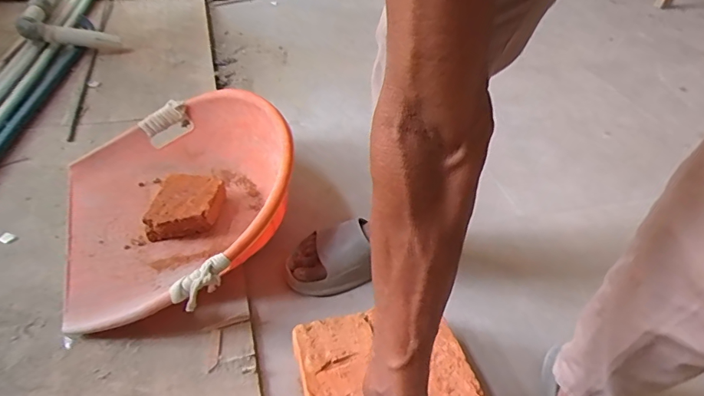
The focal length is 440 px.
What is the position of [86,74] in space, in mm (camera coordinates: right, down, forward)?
(-639, -298, 1069)

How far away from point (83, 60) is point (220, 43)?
1.152ft

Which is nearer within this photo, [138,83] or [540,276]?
[540,276]

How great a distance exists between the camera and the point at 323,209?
879 millimetres

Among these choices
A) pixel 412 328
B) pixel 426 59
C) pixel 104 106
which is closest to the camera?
pixel 426 59

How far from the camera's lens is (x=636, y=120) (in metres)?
1.213

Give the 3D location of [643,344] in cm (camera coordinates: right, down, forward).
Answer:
(27.6, 13.8, 42.1)

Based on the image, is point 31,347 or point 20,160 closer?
point 31,347

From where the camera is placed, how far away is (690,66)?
1.461 meters

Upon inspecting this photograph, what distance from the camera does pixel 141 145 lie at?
2.797ft

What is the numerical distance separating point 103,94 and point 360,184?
624 mm

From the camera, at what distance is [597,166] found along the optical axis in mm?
1034

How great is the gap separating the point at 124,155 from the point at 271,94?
1.328 feet

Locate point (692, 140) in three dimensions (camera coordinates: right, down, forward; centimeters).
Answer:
(88.0, -15.0, 115.1)

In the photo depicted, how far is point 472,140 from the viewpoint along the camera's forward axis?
0.287m

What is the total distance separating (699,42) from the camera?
1637mm

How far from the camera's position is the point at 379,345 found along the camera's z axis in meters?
0.361

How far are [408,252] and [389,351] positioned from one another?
0.092 metres

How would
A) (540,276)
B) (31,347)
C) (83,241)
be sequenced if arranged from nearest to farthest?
(31,347)
(83,241)
(540,276)

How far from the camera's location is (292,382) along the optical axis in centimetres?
60.4

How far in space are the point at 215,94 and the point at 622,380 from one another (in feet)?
2.489

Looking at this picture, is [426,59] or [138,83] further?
[138,83]

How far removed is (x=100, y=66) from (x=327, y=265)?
837 mm
